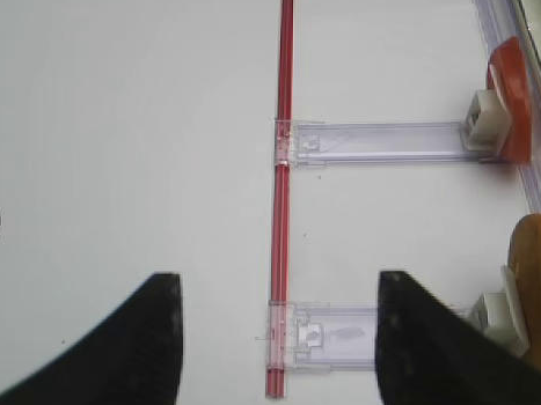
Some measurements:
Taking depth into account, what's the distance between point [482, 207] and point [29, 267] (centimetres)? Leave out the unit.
29.7

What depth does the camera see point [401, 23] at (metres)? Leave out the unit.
0.466

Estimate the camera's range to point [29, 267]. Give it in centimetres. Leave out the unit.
37.4

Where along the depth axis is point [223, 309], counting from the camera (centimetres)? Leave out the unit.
34.8

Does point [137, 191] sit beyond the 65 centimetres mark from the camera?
No.

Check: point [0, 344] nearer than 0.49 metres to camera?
Yes.

